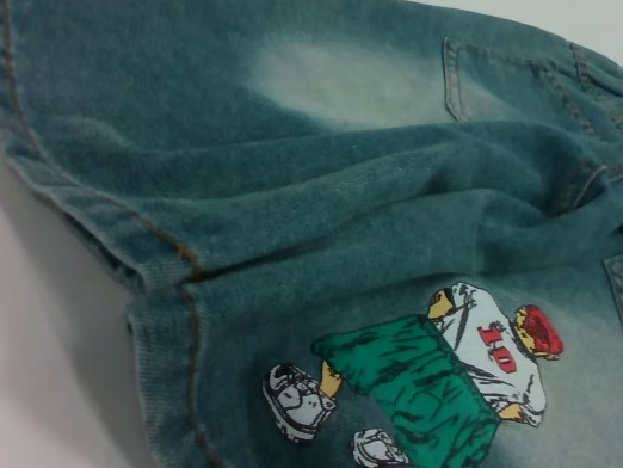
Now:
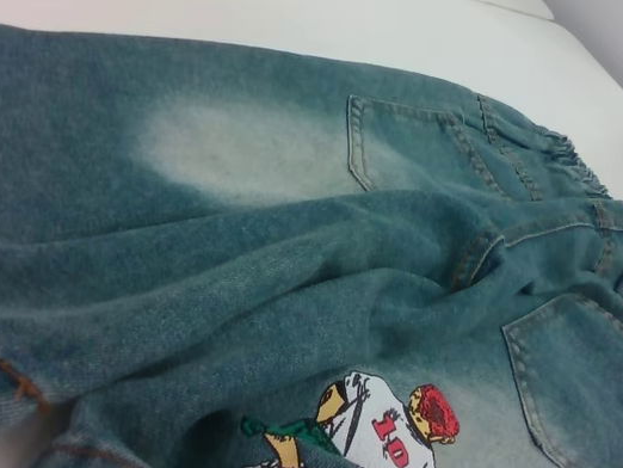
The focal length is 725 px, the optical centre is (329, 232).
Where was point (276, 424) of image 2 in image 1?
[389, 317]
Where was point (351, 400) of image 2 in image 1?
[458, 306]
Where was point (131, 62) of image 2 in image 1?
[241, 1]
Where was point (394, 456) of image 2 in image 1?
[500, 361]
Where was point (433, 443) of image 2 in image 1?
[538, 358]
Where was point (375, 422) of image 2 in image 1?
[480, 329]
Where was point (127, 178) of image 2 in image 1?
[242, 103]
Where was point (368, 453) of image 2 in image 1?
[475, 352]
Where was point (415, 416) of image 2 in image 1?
[521, 331]
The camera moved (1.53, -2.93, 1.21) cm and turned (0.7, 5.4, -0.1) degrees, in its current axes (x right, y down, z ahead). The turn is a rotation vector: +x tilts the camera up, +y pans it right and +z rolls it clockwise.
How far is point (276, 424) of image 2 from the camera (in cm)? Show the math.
Same point in image 1: (389, 317)
Lens distortion: small
Corrected for the turn = (389, 317) rotated by (-0.7, -5.4, 0.1) degrees = (320, 326)
Shift in y = 326 − 424 = -98 px
Pixels from centre = 326 − 232 = 94 px
Depth = (focal length × move down − pixels from centre × move ahead) / shift = (725 × (-2.93) − 94 × 1.21) / (-98) = (-2124.25 − 113.74) / (-98) = -2237.99 / (-98) = 22.8 cm
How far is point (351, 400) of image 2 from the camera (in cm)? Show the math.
Same point in image 1: (458, 306)
Lens distortion: small
Corrected for the turn = (458, 306) rotated by (-0.7, -5.4, 0.1) degrees = (388, 314)
Shift in y = 314 − 400 = -86 px
Pixels from centre = 314 − 232 = 82 px
Depth = (focal length × move down − pixels from centre × move ahead) / shift = (725 × (-2.93) − 82 × 1.21) / (-86) = (-2124.25 − 99.22) / (-86) = -2223.47 / (-86) = 25.9 cm
